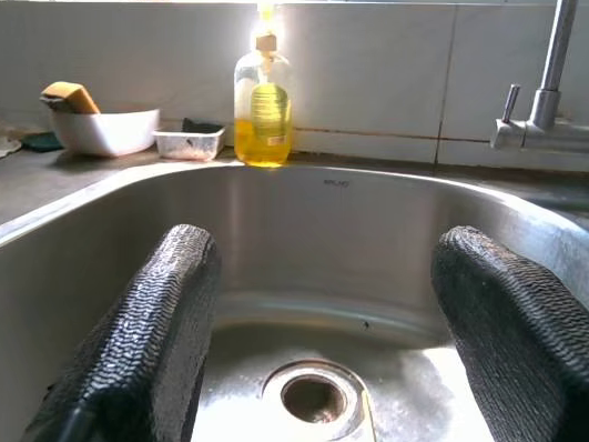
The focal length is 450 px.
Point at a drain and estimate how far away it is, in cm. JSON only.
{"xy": [313, 398], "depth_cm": 45.8}
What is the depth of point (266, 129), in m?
0.525
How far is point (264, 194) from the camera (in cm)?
54.5
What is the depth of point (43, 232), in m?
0.344
